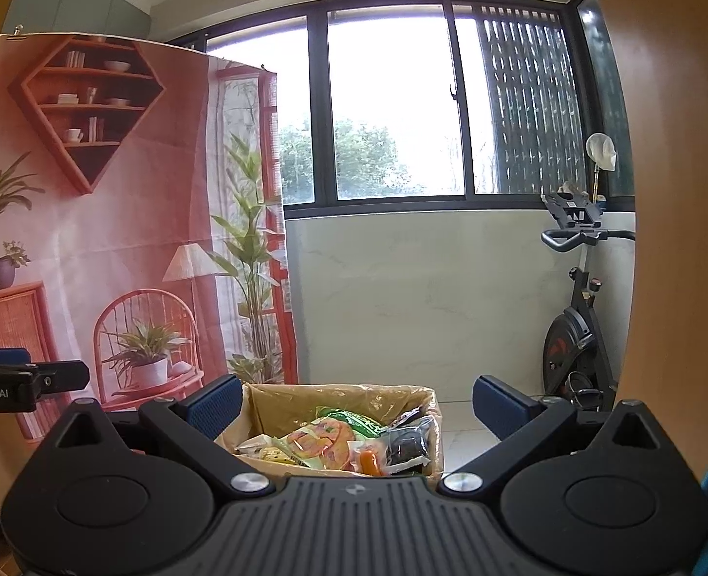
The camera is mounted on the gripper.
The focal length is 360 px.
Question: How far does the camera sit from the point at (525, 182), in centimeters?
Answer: About 169.4 centimeters.

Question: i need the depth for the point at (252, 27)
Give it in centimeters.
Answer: Depth: 174.8 centimeters.

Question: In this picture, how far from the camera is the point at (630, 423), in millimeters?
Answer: That's 67 millimeters.

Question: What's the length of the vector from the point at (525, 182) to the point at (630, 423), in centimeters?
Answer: Roughly 191.0 centimeters.

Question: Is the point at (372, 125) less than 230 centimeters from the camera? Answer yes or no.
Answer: Yes

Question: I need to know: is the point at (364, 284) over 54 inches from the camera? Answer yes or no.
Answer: Yes

